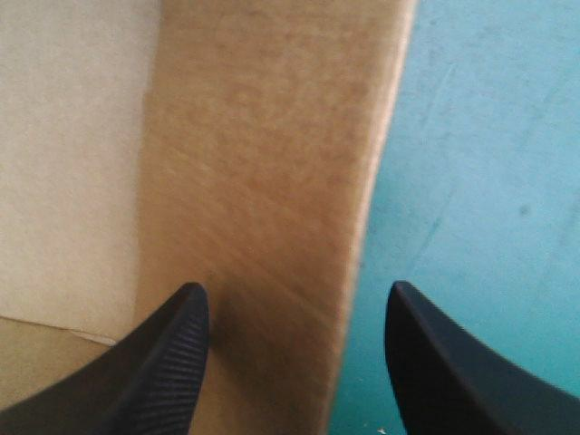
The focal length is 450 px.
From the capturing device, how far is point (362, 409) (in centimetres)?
21.3

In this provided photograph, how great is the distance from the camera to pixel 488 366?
7.9 centimetres

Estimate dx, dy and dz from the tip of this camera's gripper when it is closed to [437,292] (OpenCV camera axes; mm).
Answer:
(65, 11, 79)

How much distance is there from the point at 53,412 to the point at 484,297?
18.3cm

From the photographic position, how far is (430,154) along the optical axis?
19.0 centimetres

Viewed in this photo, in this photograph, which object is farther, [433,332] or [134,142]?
[134,142]

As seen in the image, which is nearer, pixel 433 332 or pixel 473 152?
pixel 433 332

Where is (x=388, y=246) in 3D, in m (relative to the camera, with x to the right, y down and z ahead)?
(0.044, 0.022, 0.198)

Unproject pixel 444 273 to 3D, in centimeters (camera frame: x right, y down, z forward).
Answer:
(6.9, 3.4, 20.0)

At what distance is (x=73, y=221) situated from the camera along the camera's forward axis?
0.196 metres

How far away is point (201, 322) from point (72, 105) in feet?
0.397

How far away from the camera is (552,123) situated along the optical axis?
0.610 feet

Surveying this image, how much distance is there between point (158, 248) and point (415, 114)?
0.119m

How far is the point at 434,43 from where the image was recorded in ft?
0.594

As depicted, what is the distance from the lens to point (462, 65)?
182 millimetres

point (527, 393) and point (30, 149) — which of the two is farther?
point (30, 149)

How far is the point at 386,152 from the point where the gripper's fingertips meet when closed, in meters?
0.093

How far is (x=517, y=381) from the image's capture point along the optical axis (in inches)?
2.90

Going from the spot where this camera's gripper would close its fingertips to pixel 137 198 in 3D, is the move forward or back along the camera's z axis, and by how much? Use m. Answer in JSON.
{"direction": "forward", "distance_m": 0.070}

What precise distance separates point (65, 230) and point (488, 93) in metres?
0.188

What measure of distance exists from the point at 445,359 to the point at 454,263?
0.126 metres

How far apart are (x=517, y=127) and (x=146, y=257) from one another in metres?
0.164

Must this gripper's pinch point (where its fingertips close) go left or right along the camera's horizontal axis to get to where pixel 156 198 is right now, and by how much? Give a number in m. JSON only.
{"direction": "left", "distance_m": 0.055}

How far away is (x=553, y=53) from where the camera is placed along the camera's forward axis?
0.181 metres

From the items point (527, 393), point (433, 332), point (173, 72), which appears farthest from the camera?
point (173, 72)

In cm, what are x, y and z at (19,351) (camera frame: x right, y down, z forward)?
(-12.3, 7.1, 20.6)

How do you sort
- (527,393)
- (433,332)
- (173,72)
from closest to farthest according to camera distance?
(527,393) < (433,332) < (173,72)
